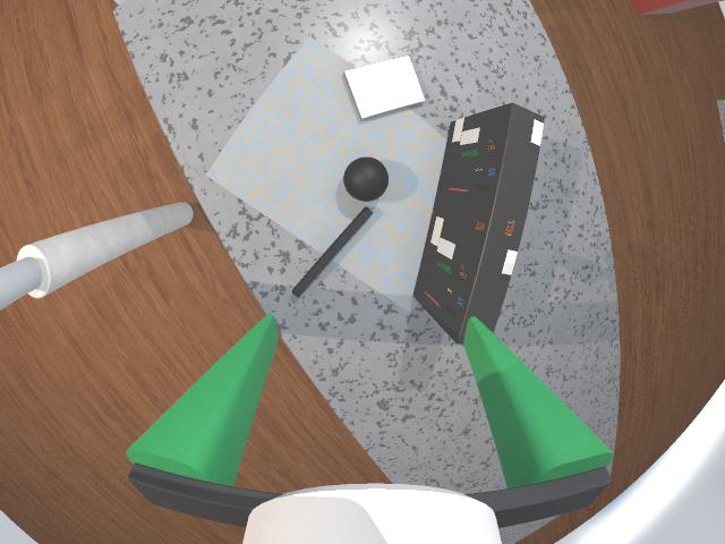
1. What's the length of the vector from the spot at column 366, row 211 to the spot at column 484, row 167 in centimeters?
16.4 cm
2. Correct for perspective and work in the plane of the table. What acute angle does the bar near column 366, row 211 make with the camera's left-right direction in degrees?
47°
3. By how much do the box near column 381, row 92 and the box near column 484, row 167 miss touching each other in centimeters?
4.8 cm
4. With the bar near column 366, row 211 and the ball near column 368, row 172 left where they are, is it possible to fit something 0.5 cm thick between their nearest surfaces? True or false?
true
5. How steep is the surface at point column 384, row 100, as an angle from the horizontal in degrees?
0°
